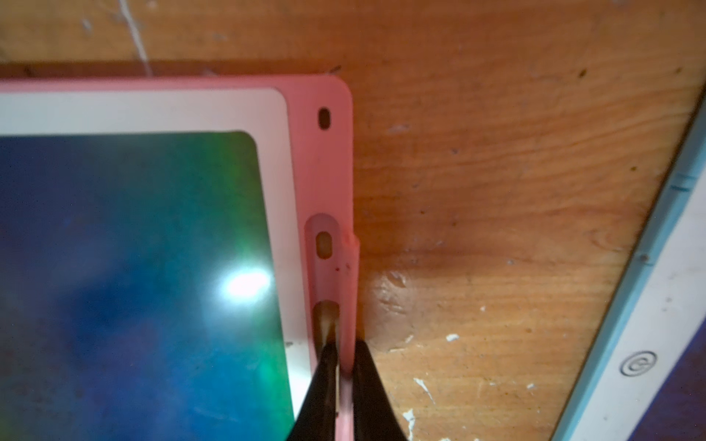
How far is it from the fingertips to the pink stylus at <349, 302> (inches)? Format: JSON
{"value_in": 1.1}
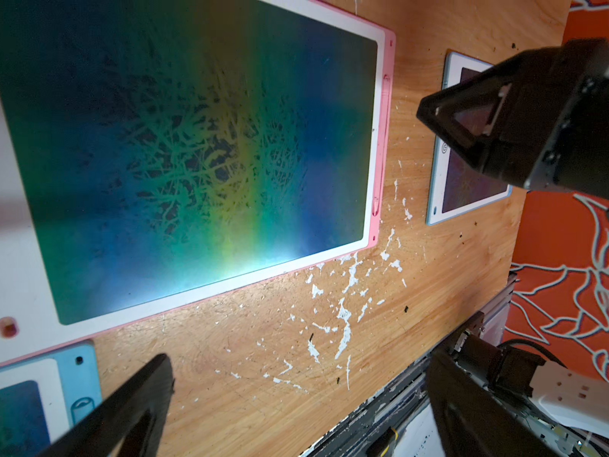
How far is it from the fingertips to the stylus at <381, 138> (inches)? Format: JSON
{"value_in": 8.4}
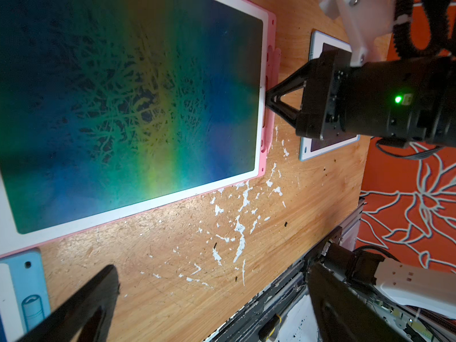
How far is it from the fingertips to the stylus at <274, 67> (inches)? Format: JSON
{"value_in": 9.5}
